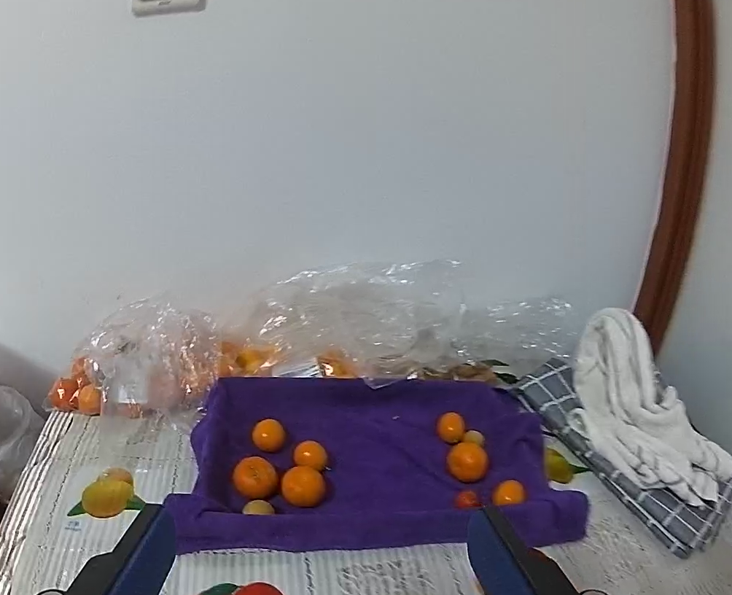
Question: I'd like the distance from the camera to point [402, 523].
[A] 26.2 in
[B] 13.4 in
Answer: B

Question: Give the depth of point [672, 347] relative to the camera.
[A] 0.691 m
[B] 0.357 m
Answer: A

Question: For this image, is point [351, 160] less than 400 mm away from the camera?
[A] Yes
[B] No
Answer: B

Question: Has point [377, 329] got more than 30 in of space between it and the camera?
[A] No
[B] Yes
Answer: A

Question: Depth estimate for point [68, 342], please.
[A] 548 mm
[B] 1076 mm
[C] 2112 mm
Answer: A

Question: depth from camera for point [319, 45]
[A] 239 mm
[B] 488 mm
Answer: B

